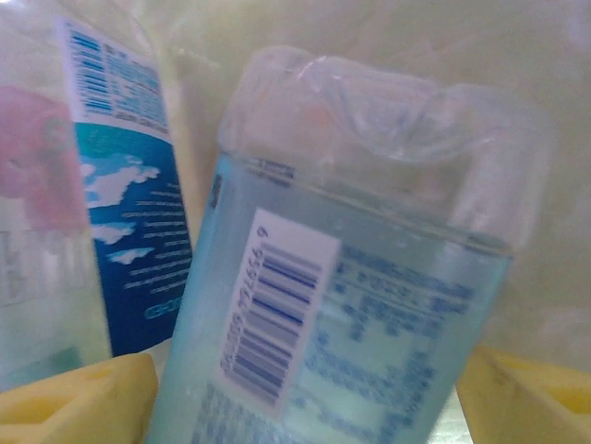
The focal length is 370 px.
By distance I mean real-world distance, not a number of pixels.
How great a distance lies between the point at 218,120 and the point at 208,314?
0.084 m

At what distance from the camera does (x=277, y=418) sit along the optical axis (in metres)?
0.068

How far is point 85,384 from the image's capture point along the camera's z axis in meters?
0.074

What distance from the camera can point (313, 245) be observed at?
0.061m

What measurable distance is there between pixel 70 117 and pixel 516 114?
0.112 meters

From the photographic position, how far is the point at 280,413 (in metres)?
0.068

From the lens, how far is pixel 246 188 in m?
0.068

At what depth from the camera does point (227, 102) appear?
13.0cm

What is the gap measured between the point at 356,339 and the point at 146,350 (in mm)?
60

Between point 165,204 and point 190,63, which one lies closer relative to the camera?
point 165,204

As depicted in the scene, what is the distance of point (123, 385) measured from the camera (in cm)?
7.9

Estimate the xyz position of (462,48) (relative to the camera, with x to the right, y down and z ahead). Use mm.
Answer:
(45, -46, 98)

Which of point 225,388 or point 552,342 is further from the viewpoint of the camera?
point 552,342

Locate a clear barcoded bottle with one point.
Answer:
[372, 281]

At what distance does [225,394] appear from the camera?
0.069 metres

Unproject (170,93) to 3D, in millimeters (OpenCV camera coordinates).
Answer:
(-48, -49, 141)

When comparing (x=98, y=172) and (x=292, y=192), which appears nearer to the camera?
(x=292, y=192)

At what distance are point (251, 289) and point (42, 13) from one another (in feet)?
0.292
